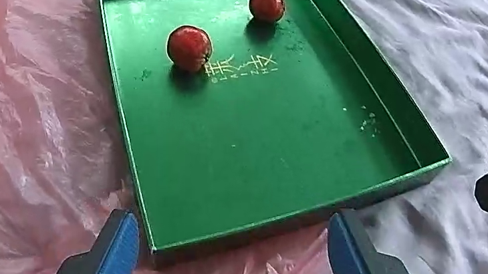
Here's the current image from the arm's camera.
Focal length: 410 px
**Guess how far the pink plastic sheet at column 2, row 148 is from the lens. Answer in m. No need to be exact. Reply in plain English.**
The z-distance from the camera to the pink plastic sheet at column 2, row 148 is 0.26 m.

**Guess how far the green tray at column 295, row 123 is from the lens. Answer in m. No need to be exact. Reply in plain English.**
The z-distance from the camera to the green tray at column 295, row 123 is 0.31 m.

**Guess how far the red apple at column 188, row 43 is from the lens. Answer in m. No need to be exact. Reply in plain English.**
The z-distance from the camera to the red apple at column 188, row 43 is 0.31 m.

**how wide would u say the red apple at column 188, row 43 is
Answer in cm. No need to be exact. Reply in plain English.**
The red apple at column 188, row 43 is roughly 4 cm across.

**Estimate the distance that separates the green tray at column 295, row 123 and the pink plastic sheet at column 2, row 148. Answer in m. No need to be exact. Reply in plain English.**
The pink plastic sheet at column 2, row 148 lies at a distance from the green tray at column 295, row 123 of about 0.22 m.

